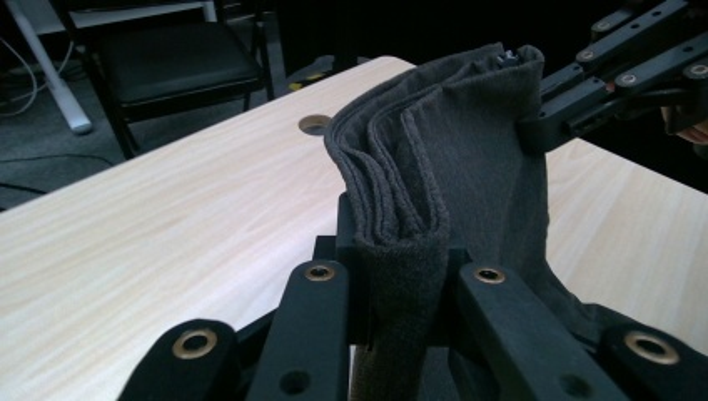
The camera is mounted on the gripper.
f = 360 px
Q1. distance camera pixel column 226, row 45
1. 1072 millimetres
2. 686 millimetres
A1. 1. 1072 millimetres

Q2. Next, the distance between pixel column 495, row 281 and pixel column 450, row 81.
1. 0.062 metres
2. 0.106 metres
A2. 2. 0.106 metres

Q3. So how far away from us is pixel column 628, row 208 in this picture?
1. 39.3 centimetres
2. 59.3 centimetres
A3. 1. 39.3 centimetres

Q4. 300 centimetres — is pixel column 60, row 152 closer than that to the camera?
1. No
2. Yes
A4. 2. Yes

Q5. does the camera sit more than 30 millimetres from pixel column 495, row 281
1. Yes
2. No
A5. 1. Yes

